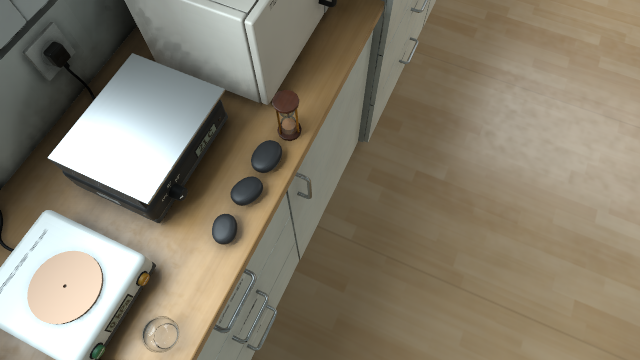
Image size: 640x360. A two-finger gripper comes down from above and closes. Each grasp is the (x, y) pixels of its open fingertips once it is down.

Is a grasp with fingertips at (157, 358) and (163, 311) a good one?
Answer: Yes

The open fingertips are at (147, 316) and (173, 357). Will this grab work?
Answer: Yes

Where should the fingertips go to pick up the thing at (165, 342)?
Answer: [[152, 359], [172, 311]]

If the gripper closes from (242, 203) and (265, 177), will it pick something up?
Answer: No

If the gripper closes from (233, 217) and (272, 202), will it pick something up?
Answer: No

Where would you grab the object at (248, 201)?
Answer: [[227, 200], [267, 185]]

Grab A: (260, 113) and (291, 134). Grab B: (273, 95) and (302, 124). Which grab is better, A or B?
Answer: B

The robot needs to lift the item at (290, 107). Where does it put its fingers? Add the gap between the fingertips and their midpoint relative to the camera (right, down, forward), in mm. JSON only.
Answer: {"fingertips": [[268, 112], [304, 108]], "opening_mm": 71, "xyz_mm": [-65, -136, 871]}

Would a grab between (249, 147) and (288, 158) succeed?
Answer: Yes

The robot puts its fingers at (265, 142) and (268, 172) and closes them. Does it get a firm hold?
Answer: No

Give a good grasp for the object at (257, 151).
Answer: [[246, 158], [288, 158]]

